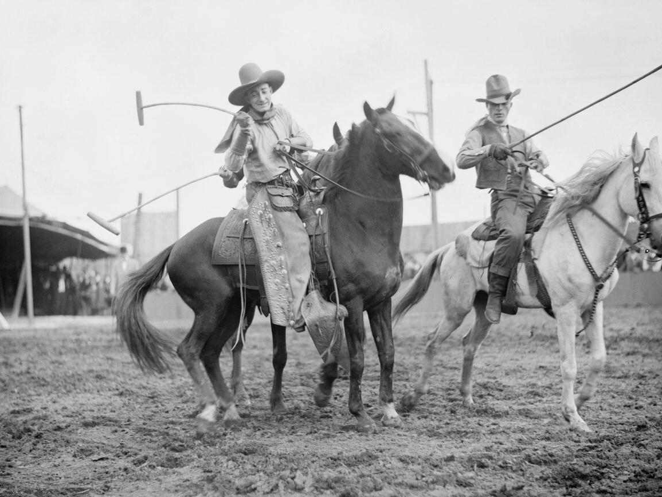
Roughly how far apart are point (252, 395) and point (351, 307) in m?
2.38

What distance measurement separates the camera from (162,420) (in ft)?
19.6

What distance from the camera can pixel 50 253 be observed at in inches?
1098

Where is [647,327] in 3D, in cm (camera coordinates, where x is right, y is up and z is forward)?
(575, -144, 1175)

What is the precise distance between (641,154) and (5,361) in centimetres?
989

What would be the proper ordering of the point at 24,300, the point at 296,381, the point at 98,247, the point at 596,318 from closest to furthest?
the point at 596,318, the point at 296,381, the point at 98,247, the point at 24,300

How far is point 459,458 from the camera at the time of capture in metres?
4.21

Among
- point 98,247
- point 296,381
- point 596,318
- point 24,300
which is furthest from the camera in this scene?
point 24,300

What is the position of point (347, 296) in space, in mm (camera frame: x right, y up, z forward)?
(134, -391, 5257)

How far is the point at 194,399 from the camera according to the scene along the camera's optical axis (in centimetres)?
702

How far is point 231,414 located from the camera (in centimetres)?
571

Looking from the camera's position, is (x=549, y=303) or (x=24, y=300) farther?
(x=24, y=300)

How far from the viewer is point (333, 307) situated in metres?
5.23

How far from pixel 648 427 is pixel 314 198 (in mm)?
3171

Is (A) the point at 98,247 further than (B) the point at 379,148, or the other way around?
(A) the point at 98,247

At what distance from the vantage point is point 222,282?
565cm

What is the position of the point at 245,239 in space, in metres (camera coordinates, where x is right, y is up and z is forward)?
(-0.74, 0.08, 5.64)

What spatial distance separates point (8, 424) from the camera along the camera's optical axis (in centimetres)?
594

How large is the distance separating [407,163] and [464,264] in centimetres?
154

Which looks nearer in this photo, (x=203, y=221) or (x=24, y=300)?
(x=203, y=221)

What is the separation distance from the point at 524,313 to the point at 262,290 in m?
12.5

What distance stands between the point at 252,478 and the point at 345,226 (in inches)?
87.6

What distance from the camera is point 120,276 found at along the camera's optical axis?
26.6m
